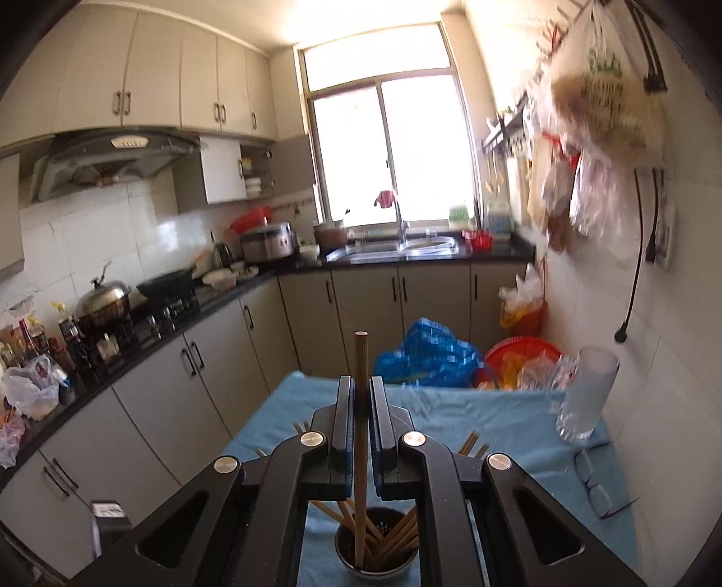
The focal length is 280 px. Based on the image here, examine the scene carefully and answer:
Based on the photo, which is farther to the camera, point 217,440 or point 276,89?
point 276,89

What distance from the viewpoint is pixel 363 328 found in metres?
1.589

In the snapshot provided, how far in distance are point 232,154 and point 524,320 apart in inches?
74.45

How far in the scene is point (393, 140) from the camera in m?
1.674

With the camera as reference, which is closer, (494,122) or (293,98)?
(494,122)

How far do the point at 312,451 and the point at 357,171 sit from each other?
2.064 m

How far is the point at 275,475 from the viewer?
0.203 ft

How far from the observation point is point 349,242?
6.413 ft

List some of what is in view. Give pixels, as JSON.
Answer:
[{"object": "holder", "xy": [377, 558]}]

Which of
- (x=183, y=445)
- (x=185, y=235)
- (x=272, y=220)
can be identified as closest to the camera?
(x=183, y=445)

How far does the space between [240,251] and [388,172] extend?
4.008ft

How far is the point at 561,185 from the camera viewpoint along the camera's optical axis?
0.590m

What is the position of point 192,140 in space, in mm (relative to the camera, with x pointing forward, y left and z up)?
(976, 789, 828)

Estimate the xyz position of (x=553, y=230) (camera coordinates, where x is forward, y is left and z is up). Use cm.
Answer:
(74.4, -67.6, 27.9)

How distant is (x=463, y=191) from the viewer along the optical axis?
1667mm

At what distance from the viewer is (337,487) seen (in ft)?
0.214

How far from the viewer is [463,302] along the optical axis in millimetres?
1348

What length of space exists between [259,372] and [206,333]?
1.487 feet
